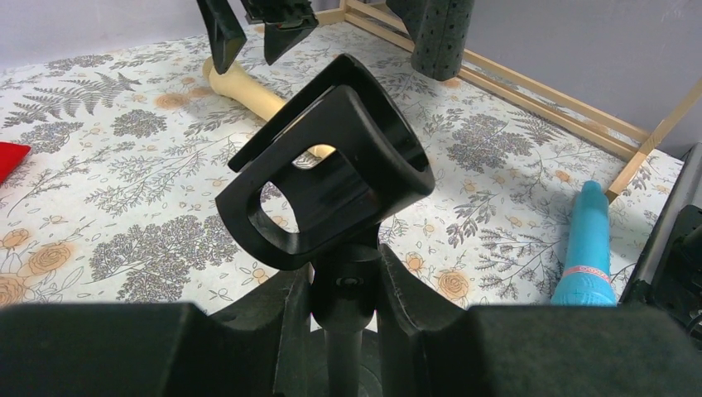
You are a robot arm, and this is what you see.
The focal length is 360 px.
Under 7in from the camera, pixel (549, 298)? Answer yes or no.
no
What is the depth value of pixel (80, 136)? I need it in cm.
38.8
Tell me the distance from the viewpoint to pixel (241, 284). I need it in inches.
11.3
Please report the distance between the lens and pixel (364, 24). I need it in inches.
28.3
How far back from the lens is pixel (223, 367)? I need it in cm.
4.4
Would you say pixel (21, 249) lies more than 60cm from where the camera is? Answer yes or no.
no
